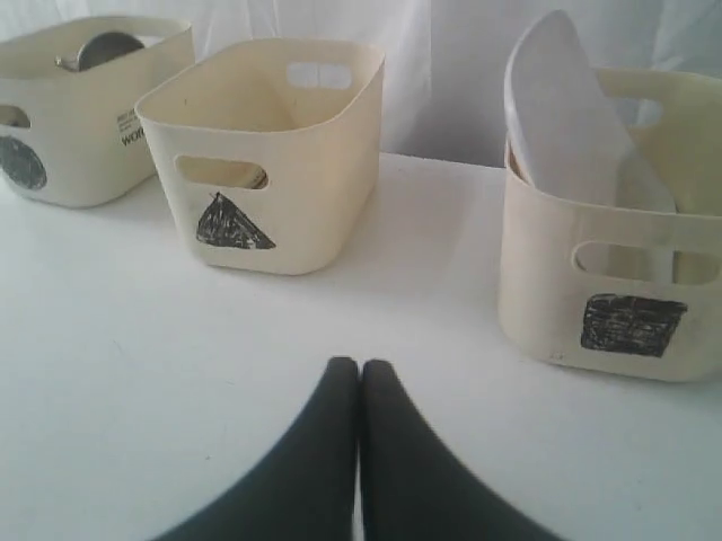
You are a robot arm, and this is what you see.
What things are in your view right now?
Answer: Cream bins, a dark round object, a pale flat item, a white sheet, a white surface, my gripper
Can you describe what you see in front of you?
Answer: Three cream bins with handle holes and dark shapes marked on their fronts stand on a white surface in front of a white sheet, with my dark gripper at the bottom of the view.
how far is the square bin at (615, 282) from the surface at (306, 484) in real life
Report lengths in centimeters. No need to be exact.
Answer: roughly 33 cm
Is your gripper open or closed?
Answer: My gripper looks closed, with its dark fingers together.
